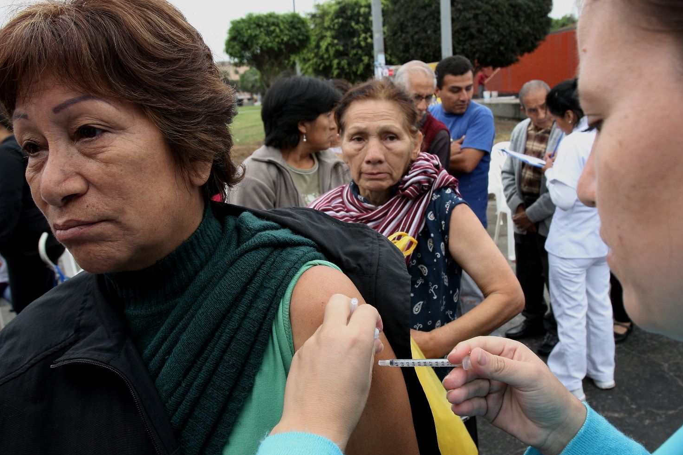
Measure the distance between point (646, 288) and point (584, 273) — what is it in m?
3.05

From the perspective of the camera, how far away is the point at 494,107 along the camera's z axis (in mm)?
25880

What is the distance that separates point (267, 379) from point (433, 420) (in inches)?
19.2

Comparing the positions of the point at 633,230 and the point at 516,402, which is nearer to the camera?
the point at 633,230

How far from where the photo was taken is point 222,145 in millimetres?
1357

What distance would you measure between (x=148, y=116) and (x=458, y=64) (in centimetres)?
363

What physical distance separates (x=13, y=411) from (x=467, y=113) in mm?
3910

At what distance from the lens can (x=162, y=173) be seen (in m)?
1.17

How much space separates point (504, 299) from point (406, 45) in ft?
71.4

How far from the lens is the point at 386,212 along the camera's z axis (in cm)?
220

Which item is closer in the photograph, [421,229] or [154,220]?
[154,220]

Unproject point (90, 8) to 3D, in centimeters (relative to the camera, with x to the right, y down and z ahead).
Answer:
(-54, -48, 110)

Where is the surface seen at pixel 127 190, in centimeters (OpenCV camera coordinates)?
(-47, -8, 112)

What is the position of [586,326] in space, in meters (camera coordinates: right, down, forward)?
(1.79, 0.72, 3.59)

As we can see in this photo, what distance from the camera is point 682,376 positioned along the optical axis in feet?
11.6

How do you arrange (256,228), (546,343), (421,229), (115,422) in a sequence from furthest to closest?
(546,343) > (421,229) > (256,228) > (115,422)

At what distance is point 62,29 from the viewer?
3.49ft

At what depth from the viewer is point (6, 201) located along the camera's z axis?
11.9ft

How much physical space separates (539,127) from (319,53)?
2437 cm

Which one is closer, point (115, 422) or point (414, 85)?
point (115, 422)

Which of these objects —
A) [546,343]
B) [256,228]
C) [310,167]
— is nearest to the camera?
[256,228]

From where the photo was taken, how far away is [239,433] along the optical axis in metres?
1.10

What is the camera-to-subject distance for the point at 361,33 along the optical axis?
2501 cm
